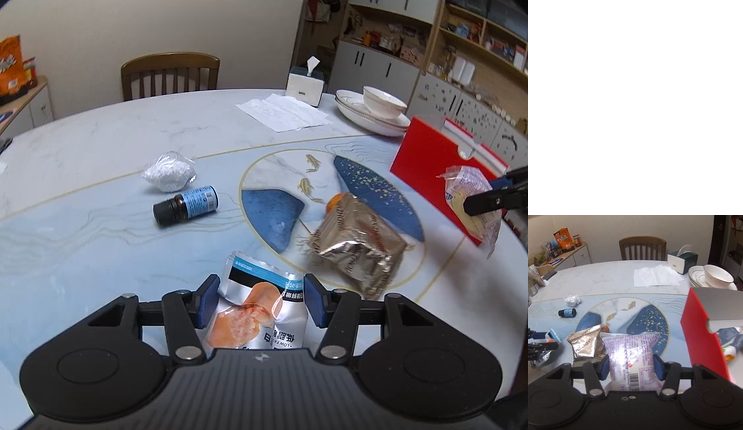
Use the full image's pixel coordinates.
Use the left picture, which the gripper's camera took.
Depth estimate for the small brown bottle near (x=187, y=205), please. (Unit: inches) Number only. 8.8
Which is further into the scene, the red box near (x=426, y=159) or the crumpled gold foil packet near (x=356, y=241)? red box
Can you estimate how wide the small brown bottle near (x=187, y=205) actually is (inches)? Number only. 1.1
